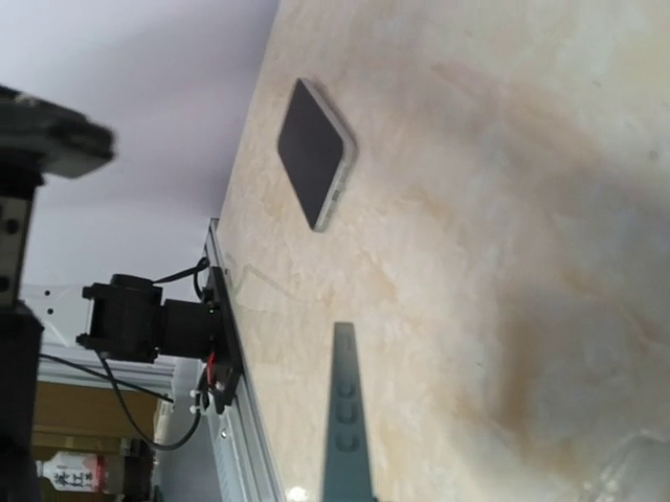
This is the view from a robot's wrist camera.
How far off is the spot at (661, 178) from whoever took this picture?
14.0 cm.
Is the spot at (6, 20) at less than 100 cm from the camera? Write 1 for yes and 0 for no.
1
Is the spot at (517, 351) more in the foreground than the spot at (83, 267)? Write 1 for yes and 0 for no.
1
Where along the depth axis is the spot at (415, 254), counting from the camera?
25.8 cm.
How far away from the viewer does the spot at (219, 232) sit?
70.1 cm.
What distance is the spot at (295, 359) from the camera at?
38.1 cm.
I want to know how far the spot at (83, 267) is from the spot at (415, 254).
63.2 cm.
